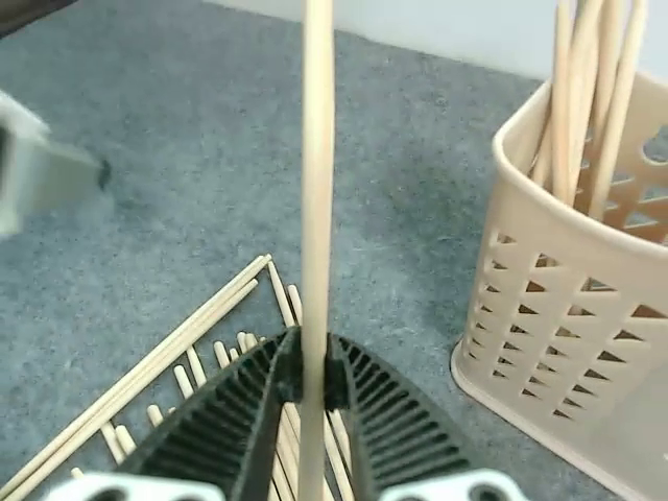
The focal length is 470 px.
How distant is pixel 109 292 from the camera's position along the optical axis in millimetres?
314

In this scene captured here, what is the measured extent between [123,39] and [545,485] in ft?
1.899

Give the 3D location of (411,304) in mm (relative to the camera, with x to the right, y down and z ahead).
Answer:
(41, 33, 294)

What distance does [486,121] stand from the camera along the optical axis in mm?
400

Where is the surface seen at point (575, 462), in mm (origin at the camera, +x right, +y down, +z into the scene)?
(111, 103, 229)

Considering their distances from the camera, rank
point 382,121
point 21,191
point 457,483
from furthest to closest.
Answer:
point 382,121, point 21,191, point 457,483

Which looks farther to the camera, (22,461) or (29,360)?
(29,360)

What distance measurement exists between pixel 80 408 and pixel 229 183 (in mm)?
187

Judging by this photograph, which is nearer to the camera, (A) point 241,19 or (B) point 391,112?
(B) point 391,112

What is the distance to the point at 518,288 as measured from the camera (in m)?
0.173

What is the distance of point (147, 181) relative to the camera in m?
0.380

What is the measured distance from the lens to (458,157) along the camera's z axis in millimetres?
375

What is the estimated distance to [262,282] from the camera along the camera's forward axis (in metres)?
0.311

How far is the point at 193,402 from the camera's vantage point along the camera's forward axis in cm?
9.5

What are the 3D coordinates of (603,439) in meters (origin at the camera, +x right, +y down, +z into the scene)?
(0.112, 0.082, 0.204)

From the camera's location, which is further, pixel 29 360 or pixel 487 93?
pixel 487 93

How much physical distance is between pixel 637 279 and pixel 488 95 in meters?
0.330

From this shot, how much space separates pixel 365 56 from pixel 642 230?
0.346 m

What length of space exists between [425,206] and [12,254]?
0.991 ft

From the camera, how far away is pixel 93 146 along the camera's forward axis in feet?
1.353

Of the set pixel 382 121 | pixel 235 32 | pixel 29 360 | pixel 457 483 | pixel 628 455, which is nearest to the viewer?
pixel 457 483

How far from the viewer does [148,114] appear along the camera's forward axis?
43.8 centimetres

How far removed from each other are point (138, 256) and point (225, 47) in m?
0.282
